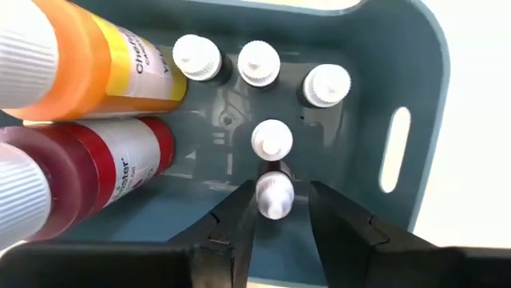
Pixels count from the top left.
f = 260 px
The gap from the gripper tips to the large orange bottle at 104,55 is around 3.1 inches.
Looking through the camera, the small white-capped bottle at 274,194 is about 4.2 inches away.
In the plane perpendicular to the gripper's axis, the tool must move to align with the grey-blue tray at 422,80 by 1.8 inches right and 1.8 inches up.
